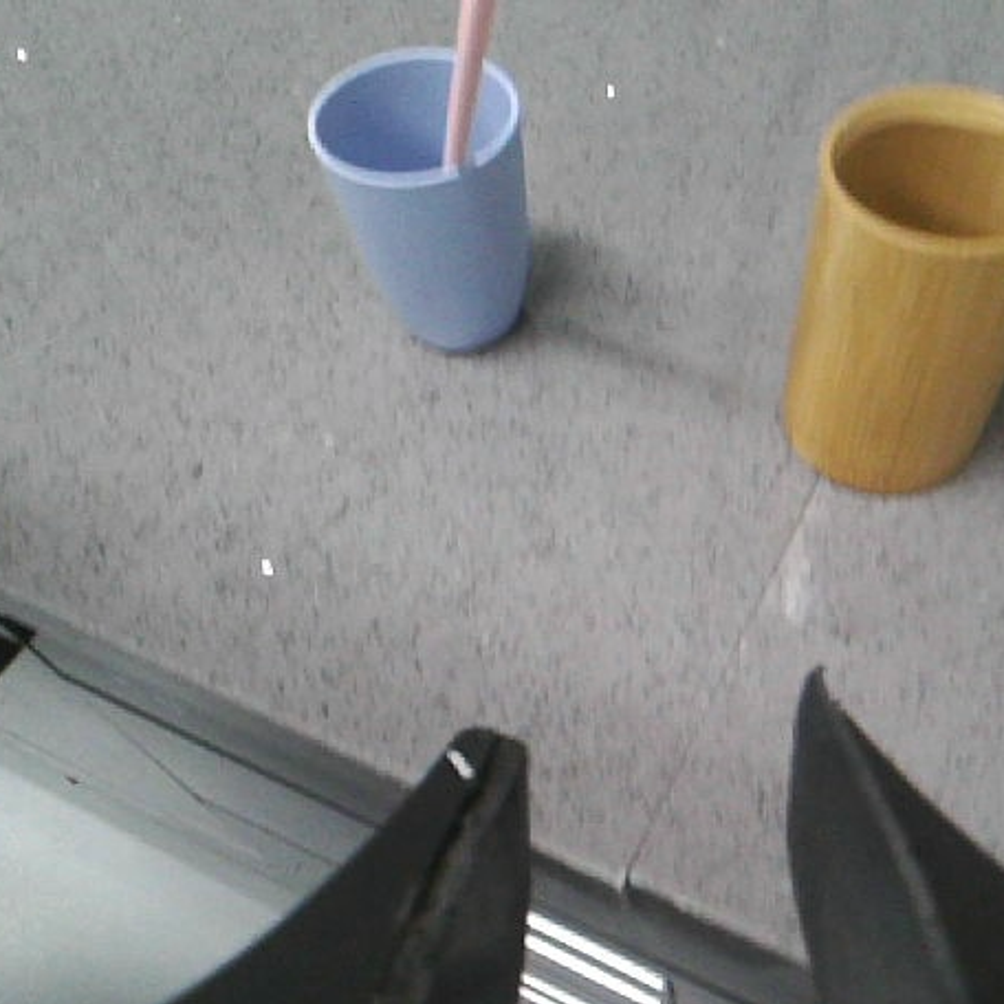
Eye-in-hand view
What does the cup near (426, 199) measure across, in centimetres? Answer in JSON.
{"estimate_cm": 6.8}
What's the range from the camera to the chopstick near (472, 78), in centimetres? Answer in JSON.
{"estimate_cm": 34.3}
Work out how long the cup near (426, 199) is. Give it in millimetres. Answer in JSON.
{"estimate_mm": 117}
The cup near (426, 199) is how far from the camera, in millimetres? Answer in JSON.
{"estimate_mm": 388}
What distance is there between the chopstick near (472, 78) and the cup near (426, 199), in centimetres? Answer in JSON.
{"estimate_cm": 5.6}
